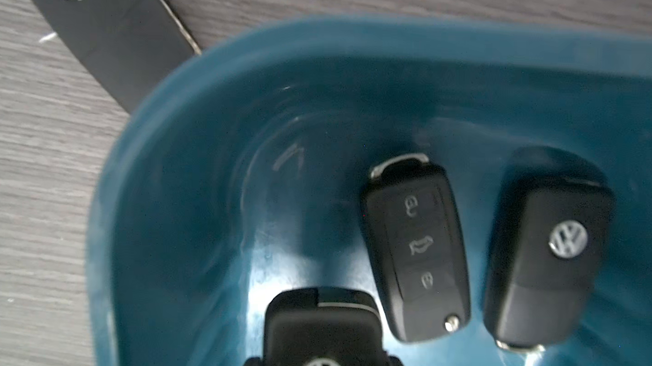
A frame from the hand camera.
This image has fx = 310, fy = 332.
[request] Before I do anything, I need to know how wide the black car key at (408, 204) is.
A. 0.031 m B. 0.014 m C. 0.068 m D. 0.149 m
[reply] A
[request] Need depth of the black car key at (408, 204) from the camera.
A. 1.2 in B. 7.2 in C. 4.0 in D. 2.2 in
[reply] C
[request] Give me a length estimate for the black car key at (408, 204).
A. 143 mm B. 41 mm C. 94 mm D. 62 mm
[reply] D
